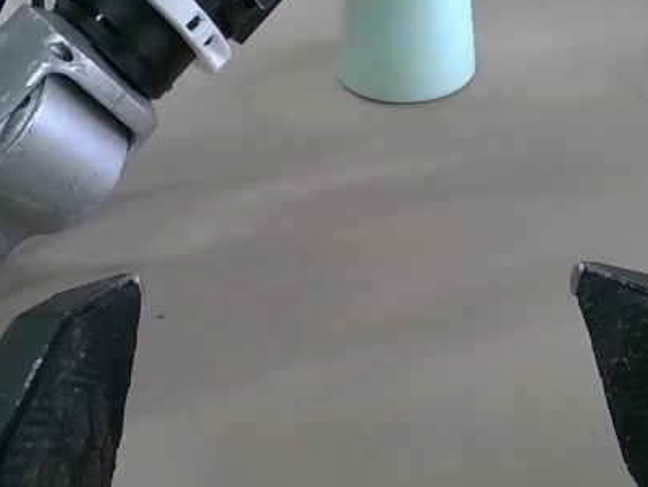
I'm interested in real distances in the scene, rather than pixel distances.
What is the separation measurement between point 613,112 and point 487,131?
0.225 ft

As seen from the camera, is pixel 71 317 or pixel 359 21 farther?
pixel 359 21

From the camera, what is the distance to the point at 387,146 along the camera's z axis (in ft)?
1.054

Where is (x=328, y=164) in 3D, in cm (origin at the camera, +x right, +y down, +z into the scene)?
(0.2, -3.9, 31.3)

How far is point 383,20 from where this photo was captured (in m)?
0.331

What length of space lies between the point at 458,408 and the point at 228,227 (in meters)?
0.130

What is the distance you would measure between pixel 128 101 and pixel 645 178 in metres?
0.226

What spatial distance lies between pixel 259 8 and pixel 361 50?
4.85 inches

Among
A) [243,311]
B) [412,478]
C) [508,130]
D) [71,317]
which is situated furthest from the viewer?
[508,130]

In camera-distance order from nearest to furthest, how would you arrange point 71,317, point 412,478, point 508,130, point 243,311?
point 71,317 < point 412,478 < point 243,311 < point 508,130

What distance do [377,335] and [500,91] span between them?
0.621 ft

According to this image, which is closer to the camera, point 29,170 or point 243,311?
point 29,170

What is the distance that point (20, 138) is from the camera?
19.0 cm

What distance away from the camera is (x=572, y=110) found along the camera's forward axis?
0.335 meters

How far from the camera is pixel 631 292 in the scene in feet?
0.285

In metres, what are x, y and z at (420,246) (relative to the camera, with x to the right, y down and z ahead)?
(0.040, 0.001, 0.264)

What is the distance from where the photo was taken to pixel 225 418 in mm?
207

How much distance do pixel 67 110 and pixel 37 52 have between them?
0.064ft

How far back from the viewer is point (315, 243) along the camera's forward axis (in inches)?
10.62

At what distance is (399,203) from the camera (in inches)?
11.27

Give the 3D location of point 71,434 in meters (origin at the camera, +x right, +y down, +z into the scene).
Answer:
(-0.029, 0.022, 0.072)

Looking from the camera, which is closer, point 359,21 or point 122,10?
point 122,10

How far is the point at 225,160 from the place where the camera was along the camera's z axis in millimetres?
321
